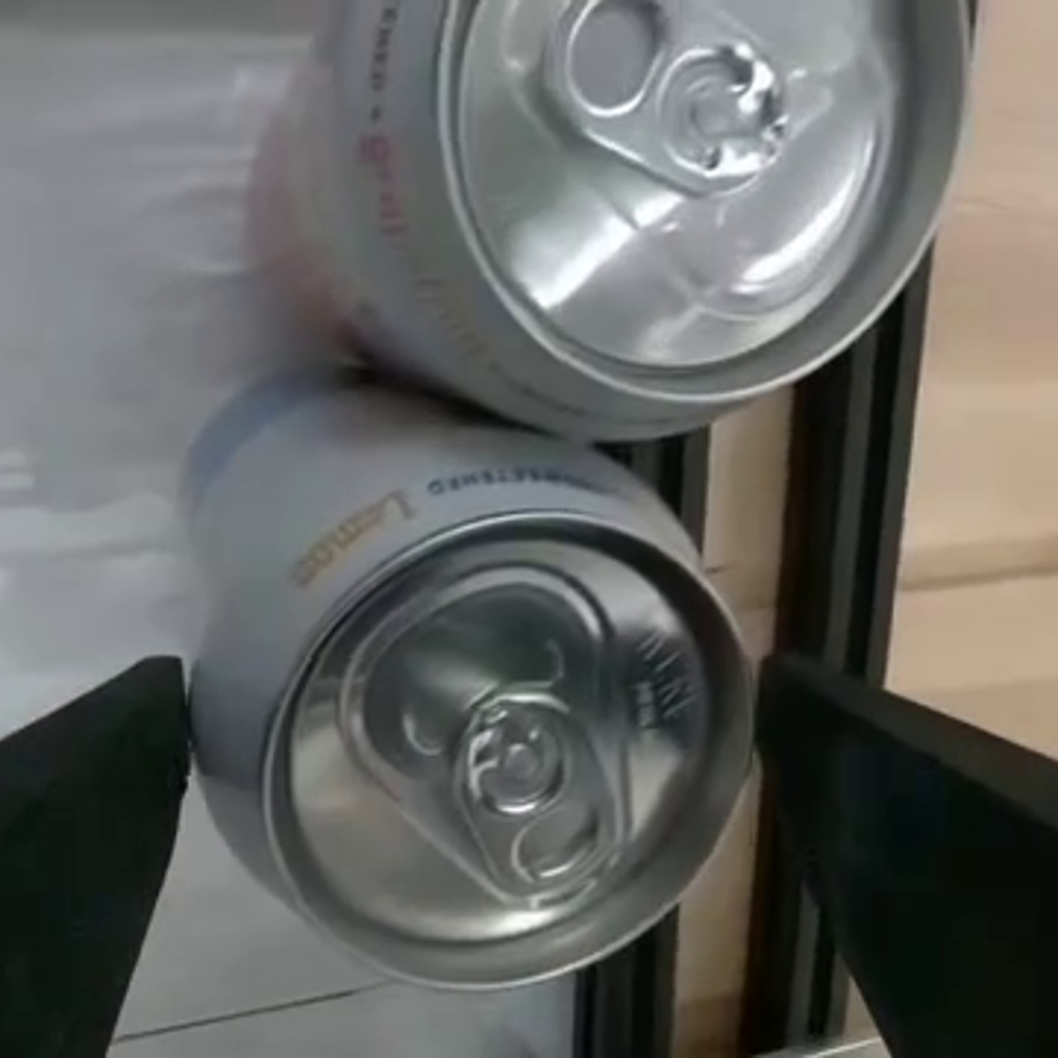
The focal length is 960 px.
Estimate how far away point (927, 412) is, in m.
0.251
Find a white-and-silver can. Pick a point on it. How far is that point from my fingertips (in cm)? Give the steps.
Where the fingertips would meet: pixel (487, 693), depth ~ 10.9 cm
White-and-silver can: pixel (477, 700), depth ~ 9.8 cm
Ahead = object depth - fingertip depth = 9.8 - 10.9 = -1.1 cm
Right of the fingertips ~ -0.2 cm
Down from the fingertips ~ -0.1 cm
Straight-line distance = sqrt(ahead**2 + right**2 + down**2) = sqrt((-1.1)**2 + (-0.2)**2 + (-0.1)**2) = 1.1 cm
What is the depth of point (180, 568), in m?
0.221
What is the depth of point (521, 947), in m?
0.107
